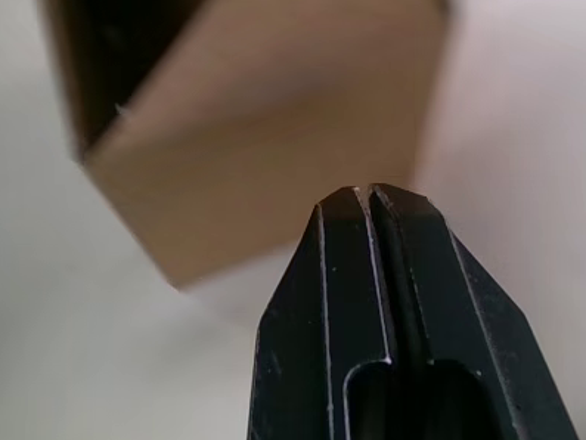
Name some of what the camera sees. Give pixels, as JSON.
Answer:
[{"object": "box", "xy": [245, 53]}]

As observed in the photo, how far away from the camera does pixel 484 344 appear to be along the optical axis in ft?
0.204

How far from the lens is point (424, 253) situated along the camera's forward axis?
7.1cm

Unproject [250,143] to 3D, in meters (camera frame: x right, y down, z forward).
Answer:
(-0.008, -0.014, 0.102)

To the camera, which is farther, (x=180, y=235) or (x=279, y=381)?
(x=180, y=235)

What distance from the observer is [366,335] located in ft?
0.206

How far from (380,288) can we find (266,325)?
1.4 centimetres

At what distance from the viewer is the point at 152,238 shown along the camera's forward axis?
120 mm

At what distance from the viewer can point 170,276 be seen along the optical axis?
13.4 cm

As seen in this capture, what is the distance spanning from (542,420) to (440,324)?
1.4 cm

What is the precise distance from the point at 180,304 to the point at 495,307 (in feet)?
0.285

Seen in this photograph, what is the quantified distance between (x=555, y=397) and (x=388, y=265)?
2.4cm

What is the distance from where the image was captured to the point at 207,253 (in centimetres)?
13.1

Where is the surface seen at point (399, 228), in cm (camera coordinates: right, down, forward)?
(1.4, 0.1, 7.5)

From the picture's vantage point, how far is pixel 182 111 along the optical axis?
94 mm

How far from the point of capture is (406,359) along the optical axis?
6.4 cm
